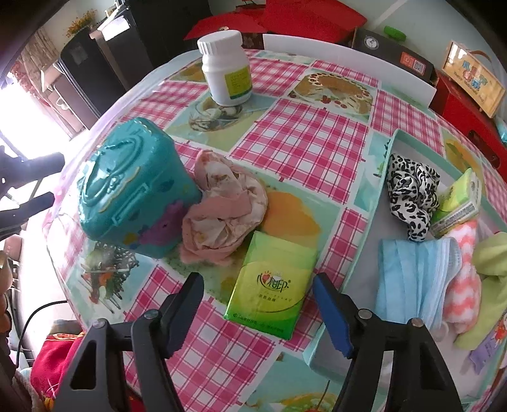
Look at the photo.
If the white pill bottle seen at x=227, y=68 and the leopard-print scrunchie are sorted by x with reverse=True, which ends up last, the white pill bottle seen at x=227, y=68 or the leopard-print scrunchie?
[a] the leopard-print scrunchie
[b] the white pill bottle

[b]

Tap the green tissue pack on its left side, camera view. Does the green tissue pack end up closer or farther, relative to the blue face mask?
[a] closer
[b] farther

[a]

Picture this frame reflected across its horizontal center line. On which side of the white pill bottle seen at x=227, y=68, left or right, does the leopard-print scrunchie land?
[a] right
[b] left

[a]

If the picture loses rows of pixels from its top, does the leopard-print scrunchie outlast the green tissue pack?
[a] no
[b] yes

[a]

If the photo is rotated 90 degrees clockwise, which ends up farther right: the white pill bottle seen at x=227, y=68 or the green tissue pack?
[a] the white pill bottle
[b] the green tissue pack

[a]

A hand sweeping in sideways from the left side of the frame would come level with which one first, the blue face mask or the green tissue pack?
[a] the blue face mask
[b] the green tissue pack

[b]

